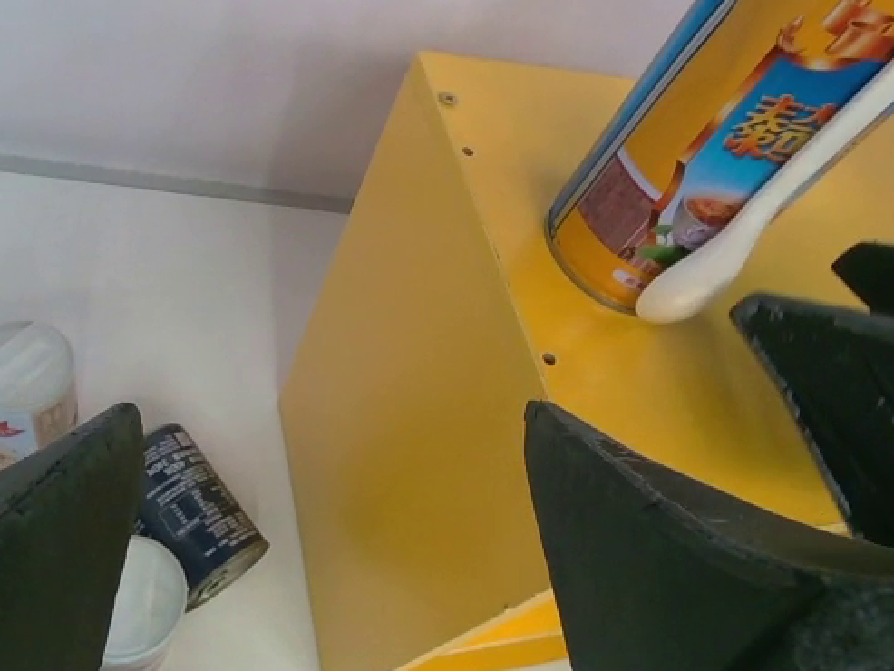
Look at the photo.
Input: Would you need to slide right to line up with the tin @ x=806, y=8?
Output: Yes
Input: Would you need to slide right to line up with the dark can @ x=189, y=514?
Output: No
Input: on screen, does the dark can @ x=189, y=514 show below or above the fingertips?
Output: Below
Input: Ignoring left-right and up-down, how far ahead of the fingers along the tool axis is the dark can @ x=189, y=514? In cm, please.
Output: 12.5cm
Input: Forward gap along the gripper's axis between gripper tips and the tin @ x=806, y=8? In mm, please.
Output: 96mm
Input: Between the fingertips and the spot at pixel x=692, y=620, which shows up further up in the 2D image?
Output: The fingertips
